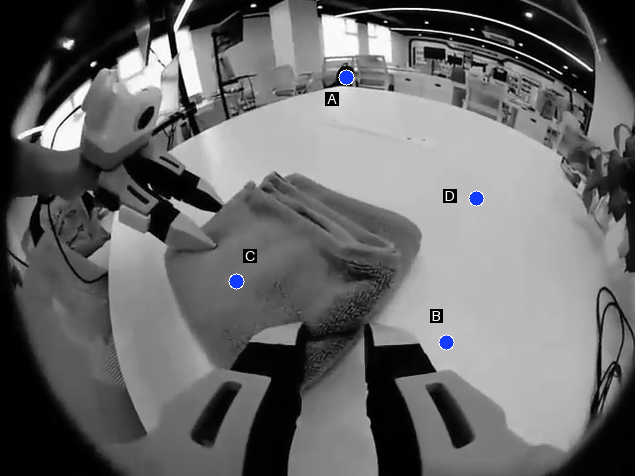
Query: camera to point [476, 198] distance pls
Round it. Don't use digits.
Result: Twenty-four centimetres
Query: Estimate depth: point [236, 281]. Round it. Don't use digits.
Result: Fifteen centimetres
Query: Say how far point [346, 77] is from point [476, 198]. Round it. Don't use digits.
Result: Two hundred seventy-one centimetres
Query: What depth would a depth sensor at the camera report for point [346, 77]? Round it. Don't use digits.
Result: Two hundred fifteen centimetres
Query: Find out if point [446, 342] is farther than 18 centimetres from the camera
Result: No
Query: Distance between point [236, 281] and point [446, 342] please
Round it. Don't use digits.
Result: Seventeen centimetres
